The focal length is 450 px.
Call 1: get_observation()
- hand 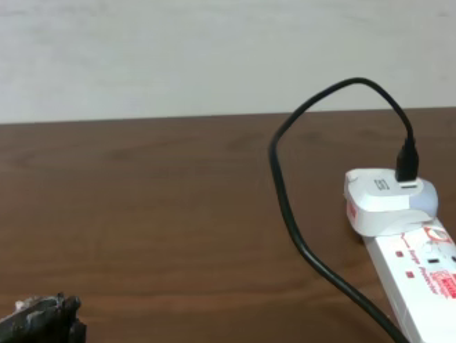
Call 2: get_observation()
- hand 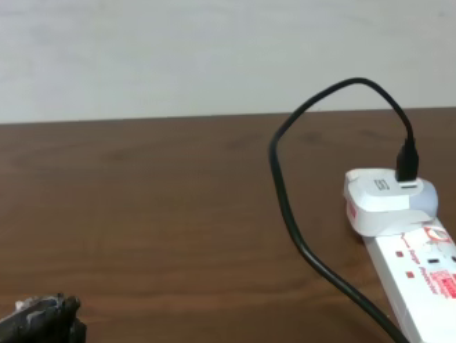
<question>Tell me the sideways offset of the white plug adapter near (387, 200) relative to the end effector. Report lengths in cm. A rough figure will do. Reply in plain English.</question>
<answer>Roughly 7 cm right for the white plug adapter near (387, 200).</answer>
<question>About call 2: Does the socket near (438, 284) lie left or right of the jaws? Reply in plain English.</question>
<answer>right</answer>
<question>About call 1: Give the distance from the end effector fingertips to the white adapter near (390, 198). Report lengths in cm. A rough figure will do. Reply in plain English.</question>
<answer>About 26 cm straight-line.</answer>
